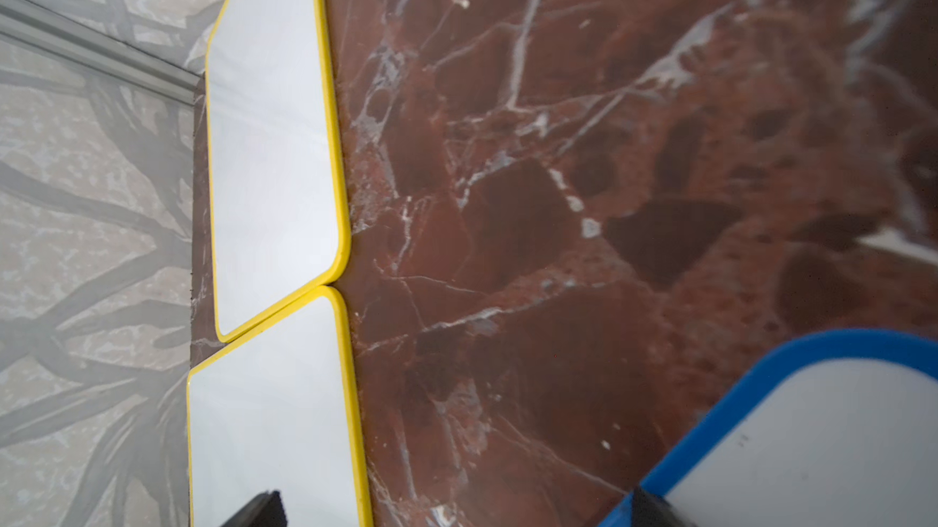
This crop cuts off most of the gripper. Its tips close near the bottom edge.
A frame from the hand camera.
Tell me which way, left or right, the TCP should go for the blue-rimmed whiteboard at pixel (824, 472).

right

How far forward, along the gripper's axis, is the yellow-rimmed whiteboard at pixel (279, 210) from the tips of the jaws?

about 187 mm

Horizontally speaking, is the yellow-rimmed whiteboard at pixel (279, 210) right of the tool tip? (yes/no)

no

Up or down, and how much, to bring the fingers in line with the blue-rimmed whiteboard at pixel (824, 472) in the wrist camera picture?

up 23 mm

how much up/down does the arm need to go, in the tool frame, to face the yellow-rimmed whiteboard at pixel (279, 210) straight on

up 31 mm

